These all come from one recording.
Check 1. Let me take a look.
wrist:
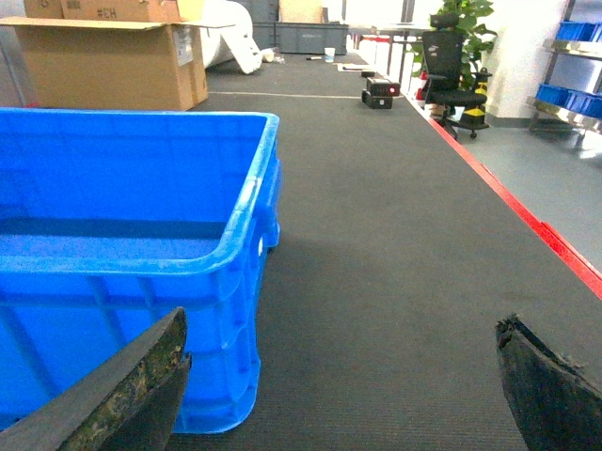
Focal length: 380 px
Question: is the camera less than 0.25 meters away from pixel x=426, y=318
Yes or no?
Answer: No

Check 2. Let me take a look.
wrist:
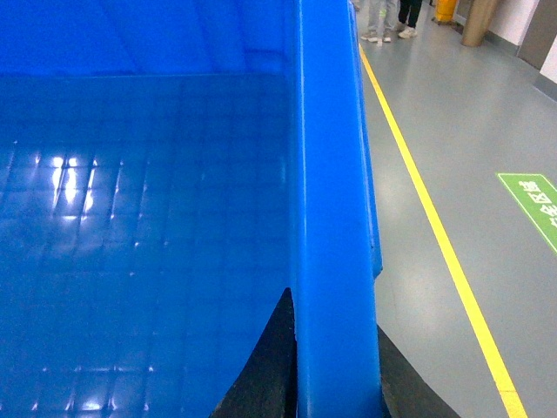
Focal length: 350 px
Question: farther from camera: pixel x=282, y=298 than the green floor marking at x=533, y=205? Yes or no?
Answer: No

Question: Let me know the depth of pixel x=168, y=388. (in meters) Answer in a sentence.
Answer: Pixel x=168, y=388 has a depth from the camera of 0.208 meters.

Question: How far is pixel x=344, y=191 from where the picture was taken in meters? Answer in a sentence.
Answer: The camera is separated from pixel x=344, y=191 by 0.077 meters.

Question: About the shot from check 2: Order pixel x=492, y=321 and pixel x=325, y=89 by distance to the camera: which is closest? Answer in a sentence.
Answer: Between pixel x=492, y=321 and pixel x=325, y=89, the lens is nearest to pixel x=325, y=89.

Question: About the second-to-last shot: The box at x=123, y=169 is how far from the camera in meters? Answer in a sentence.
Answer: From the lens, the box at x=123, y=169 is about 0.498 meters away.

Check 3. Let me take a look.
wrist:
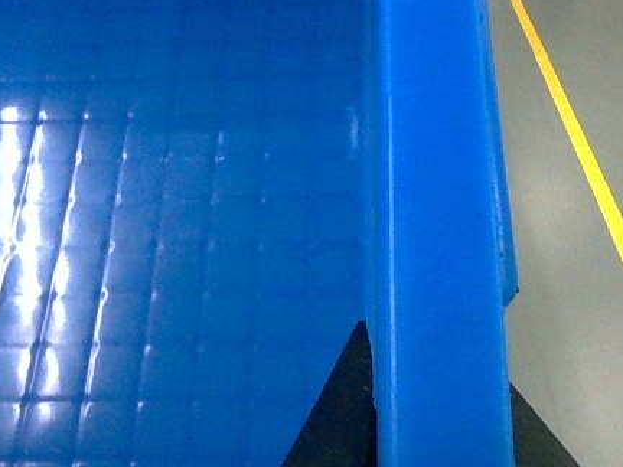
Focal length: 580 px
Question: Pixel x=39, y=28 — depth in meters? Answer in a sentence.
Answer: The distance from the camera to pixel x=39, y=28 is 0.287 meters.

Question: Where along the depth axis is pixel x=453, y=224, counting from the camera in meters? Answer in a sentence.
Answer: Pixel x=453, y=224 has a depth from the camera of 0.074 meters.

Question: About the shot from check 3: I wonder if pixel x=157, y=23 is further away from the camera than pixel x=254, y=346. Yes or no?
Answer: Yes

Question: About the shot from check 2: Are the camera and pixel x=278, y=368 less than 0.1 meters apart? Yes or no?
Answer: Yes

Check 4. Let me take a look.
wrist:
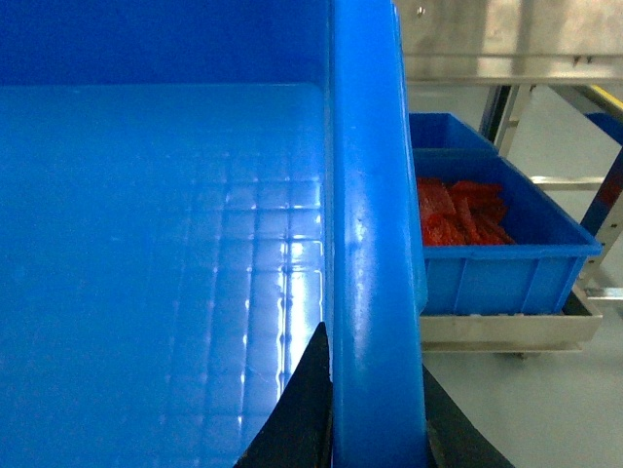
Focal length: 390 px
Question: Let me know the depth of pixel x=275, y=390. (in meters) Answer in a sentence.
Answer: Pixel x=275, y=390 is at a depth of 0.222 meters.

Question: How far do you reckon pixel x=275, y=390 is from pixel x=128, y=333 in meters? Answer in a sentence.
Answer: Pixel x=275, y=390 and pixel x=128, y=333 sit about 0.094 meters from each other.

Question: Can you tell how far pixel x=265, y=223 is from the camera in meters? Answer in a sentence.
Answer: Along the camera's viewing axis, pixel x=265, y=223 is 0.258 meters out.

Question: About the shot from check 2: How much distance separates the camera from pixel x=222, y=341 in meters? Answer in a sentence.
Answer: Pixel x=222, y=341 sits 0.216 meters from the camera.

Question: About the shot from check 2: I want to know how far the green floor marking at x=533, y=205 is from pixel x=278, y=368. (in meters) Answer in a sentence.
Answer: The actual distance between the green floor marking at x=533, y=205 and pixel x=278, y=368 is close to 2.286 meters.

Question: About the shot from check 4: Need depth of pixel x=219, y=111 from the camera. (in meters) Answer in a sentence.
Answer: By my estimate, pixel x=219, y=111 is 0.288 meters from the camera.

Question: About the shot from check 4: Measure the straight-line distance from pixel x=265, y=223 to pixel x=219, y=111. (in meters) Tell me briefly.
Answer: Straight-line distance, pixel x=265, y=223 to pixel x=219, y=111: 0.097 meters.

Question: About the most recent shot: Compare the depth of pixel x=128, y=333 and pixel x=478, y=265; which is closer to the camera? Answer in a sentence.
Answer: Weighing pixel x=128, y=333 against pixel x=478, y=265 for camera distance, the nearer is pixel x=128, y=333.

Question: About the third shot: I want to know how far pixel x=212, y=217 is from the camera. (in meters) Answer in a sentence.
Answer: By my estimate, pixel x=212, y=217 is 0.251 meters from the camera.

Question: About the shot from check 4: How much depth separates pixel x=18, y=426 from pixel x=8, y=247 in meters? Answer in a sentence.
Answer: How much farther pixel x=8, y=247 is than pixel x=18, y=426 from the camera: 0.039 meters.

